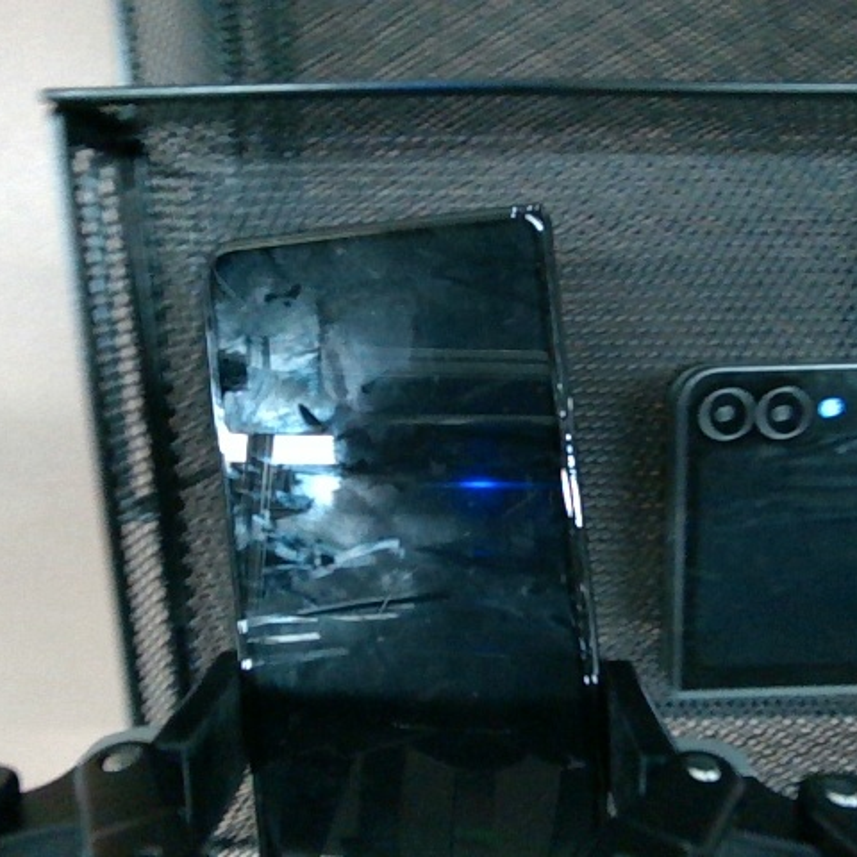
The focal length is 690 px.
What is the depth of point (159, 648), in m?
0.172
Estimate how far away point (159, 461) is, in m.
0.171
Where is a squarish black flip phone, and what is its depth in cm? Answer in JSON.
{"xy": [823, 534], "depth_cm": 16.3}
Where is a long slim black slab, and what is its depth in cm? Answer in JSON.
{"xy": [395, 500], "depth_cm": 13.7}
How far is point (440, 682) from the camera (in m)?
0.137
